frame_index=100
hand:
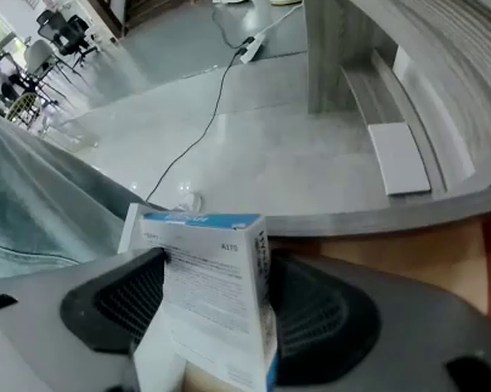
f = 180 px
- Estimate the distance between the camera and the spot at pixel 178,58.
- The depth is 86.5 cm.
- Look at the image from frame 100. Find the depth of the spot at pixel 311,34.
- Roughly 46.1 cm.
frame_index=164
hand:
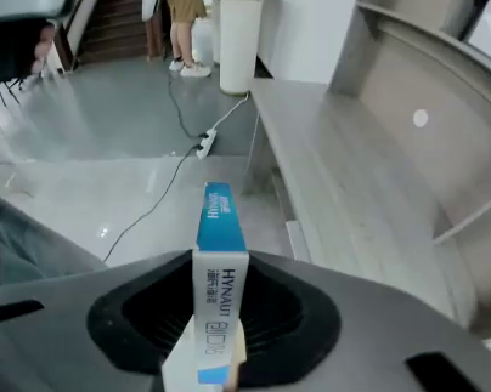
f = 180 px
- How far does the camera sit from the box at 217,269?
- About 9.1 cm from the camera.
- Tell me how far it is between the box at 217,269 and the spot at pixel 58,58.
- That's roughly 358.0 cm.
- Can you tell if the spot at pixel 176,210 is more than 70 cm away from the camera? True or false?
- True.
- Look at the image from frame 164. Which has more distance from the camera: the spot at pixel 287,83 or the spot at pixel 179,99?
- The spot at pixel 179,99 is deeper.
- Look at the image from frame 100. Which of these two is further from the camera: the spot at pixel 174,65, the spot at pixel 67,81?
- I'd go with the spot at pixel 67,81.
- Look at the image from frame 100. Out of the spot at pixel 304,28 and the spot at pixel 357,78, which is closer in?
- The spot at pixel 357,78 is the nearer one.
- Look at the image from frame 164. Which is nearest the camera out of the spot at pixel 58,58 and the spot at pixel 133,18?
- The spot at pixel 58,58 is closest.
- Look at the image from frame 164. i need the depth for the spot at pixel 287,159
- I'd say 41.3 cm.
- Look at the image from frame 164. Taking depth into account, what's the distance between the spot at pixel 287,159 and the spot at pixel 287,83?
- Approximately 43.1 cm.
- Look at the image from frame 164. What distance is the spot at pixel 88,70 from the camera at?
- About 154.1 cm from the camera.
